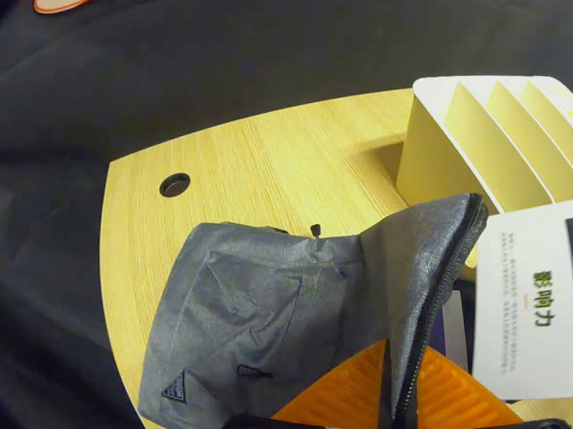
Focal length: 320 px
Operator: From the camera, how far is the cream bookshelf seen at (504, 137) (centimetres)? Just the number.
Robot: 28.9
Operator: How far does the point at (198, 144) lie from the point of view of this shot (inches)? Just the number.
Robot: 22.9
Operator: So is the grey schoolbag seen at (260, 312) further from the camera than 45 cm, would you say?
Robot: No
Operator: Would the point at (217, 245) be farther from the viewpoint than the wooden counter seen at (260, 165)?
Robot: No
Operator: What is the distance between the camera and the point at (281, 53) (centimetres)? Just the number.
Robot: 49.2
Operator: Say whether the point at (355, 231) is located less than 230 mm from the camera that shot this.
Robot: No
